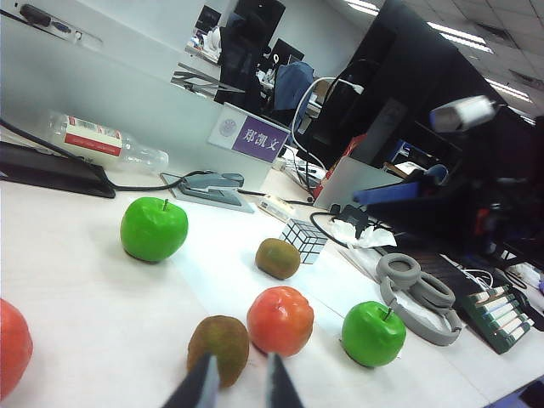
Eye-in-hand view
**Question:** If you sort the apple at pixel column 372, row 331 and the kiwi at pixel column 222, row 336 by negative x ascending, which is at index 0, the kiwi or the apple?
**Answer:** the apple

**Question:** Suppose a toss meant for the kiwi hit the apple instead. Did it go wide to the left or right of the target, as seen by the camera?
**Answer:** right

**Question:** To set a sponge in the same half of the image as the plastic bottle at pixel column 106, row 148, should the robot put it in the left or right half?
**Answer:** left

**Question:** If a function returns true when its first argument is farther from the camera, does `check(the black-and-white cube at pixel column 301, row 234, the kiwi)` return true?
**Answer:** yes

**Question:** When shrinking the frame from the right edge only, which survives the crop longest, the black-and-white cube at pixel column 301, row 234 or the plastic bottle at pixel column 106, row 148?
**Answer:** the plastic bottle

